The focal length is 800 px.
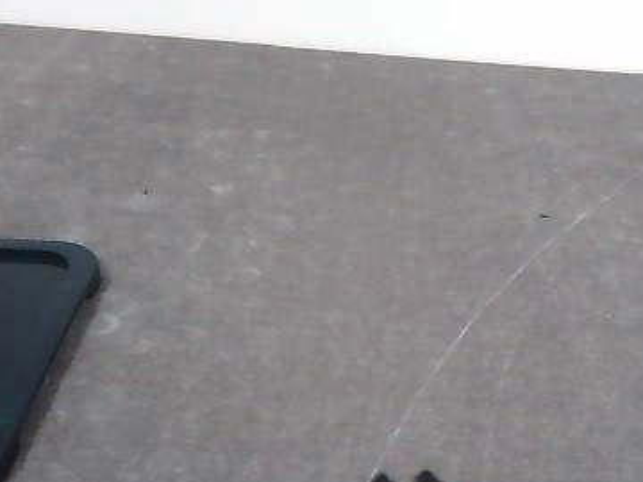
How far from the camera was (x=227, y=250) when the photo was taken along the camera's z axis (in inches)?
15.96

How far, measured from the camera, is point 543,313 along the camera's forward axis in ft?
1.211

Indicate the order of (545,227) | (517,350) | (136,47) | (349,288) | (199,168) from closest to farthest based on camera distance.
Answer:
1. (517,350)
2. (349,288)
3. (545,227)
4. (199,168)
5. (136,47)

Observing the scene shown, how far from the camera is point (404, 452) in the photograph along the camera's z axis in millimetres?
286

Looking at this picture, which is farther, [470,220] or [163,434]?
[470,220]

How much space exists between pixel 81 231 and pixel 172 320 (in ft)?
0.302

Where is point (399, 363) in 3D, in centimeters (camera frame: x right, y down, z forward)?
(3.2, 5.1, 33.2)

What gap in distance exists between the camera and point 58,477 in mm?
272

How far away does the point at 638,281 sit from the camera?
40.0cm

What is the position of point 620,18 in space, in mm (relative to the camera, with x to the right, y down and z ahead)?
(249, -185, 669)

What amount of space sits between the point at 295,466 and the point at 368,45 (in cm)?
48.2

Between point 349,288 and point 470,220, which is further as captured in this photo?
point 470,220

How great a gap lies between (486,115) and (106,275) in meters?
0.328

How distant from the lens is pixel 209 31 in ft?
2.281

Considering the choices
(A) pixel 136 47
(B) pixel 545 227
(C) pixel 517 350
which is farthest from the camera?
(A) pixel 136 47

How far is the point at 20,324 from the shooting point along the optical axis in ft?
1.115

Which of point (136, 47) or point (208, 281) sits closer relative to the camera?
point (208, 281)

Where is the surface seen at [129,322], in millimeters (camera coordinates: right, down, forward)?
(-81, 35, 350)

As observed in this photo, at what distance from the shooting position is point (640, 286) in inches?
15.53

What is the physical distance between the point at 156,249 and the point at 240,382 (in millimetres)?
111

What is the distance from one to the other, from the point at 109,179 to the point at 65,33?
0.274 metres

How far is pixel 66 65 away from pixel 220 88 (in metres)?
0.116

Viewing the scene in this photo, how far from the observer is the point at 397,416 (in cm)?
30.3
